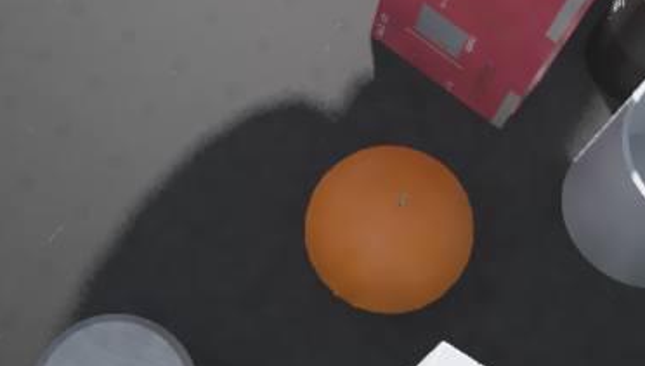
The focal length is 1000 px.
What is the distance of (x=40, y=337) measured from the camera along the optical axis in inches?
19.75

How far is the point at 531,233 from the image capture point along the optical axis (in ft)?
1.79

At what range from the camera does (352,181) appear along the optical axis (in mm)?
473

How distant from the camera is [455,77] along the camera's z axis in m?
0.56

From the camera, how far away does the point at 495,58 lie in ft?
1.70

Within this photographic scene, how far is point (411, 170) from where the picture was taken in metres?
0.47

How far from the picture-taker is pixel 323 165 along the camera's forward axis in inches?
21.64
